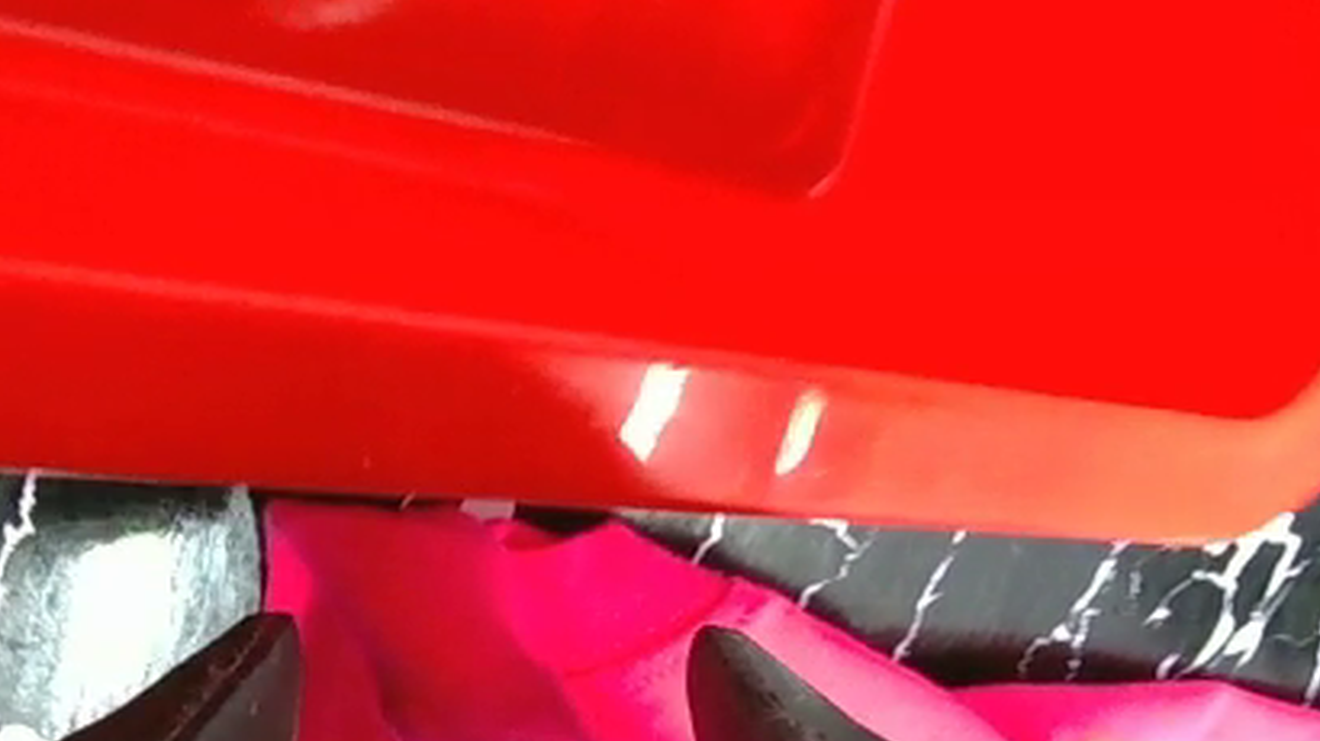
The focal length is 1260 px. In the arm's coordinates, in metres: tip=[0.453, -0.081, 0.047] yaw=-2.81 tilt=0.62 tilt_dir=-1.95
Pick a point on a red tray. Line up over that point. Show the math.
Red tray: pixel (990, 117)
Going straight down, the gripper lands at: (452, 613)
Gap right in the image ≈ 0.066 m
Gap up in the image ≈ 0.060 m
Image right, in the arm's axes = (cos(yaw), sin(yaw)) = (cos(-2.81), sin(-2.81)) = (-0.946, -0.326)
Image up, in the arm's axes = (-sin(yaw), cos(yaw)) = (0.326, -0.946)
Move = gap right × image right + gap up × image up = 0.066 × (-0.946, -0.326) + 0.060 × (0.326, -0.946) = (-0.043, -0.078) m
Target = tip + move = (0.453, -0.081) + (-0.043, -0.078) = (0.410, -0.159) m
Distance to move = √((-0.043)² + (-0.078)²) = 0.089 m
Lined up before moving (within 0.02 m)? 0.089 ≥ 0.02, so no
